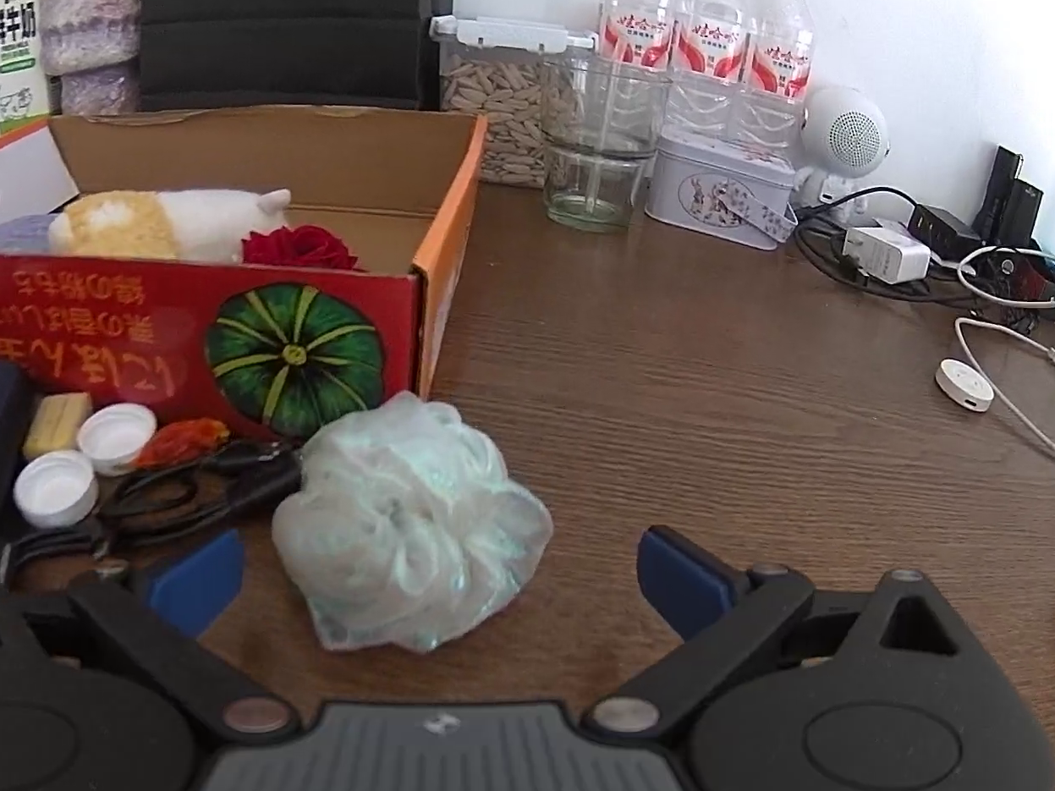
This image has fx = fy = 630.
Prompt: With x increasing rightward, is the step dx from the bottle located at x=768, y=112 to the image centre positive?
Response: no

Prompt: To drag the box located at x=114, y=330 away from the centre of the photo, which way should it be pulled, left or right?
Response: left

